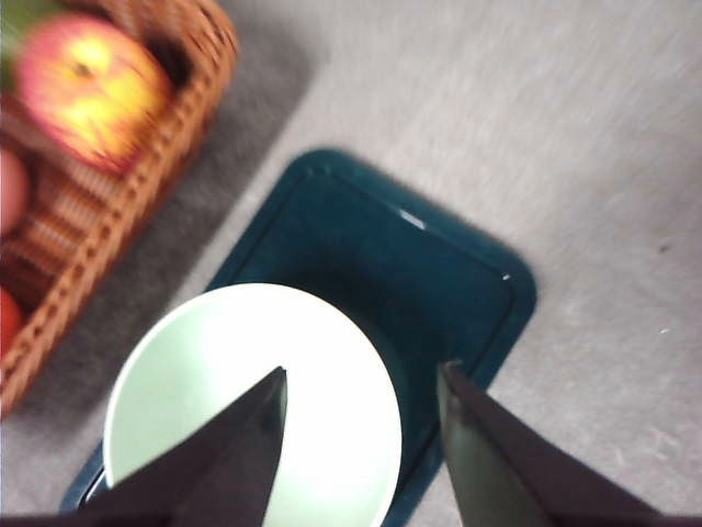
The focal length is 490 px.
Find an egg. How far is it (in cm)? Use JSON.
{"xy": [15, 189], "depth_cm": 28.5}
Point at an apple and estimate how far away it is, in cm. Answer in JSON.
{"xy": [93, 87], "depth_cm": 22.7}
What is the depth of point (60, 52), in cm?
22.8
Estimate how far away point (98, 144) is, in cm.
23.7
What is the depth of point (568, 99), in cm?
28.0
